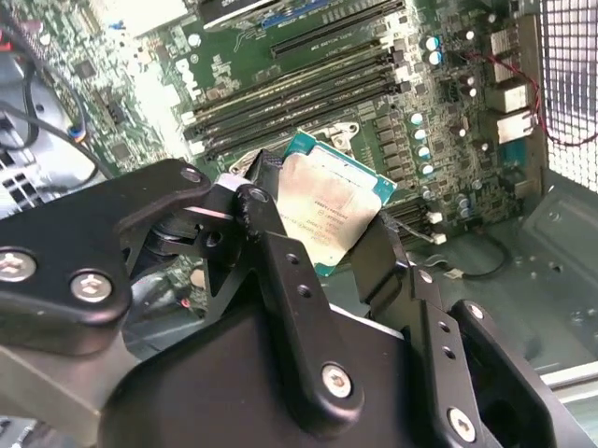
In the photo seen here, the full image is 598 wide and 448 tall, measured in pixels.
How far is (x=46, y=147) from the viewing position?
0.29 metres

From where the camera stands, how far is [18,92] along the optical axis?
0.829 feet

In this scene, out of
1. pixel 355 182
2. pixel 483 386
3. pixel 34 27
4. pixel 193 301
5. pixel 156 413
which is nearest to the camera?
pixel 156 413

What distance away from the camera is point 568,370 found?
0.18 metres

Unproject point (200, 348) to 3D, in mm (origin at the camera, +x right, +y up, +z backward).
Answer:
(-17, -23, -66)

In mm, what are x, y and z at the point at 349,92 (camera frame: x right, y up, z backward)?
(37, 91, -263)

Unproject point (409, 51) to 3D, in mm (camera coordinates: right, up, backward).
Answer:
(77, 116, -251)

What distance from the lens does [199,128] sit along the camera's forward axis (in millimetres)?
259

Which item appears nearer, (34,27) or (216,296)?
(216,296)

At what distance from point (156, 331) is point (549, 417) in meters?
0.34

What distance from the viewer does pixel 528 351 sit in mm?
208

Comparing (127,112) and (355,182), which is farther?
(127,112)

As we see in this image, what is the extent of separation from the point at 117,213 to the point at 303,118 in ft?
0.68

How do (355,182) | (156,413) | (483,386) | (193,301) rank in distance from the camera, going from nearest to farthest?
(156,413), (483,386), (355,182), (193,301)

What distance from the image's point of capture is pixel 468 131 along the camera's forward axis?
0.911ft

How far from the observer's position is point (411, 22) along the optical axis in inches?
9.62

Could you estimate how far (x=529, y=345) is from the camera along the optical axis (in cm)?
21.1

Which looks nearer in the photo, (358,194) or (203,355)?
(203,355)

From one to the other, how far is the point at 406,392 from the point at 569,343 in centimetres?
18.0

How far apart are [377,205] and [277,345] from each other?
0.09 meters

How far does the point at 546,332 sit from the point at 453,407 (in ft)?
0.61

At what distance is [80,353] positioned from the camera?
0.199 ft

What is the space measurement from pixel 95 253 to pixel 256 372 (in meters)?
0.04
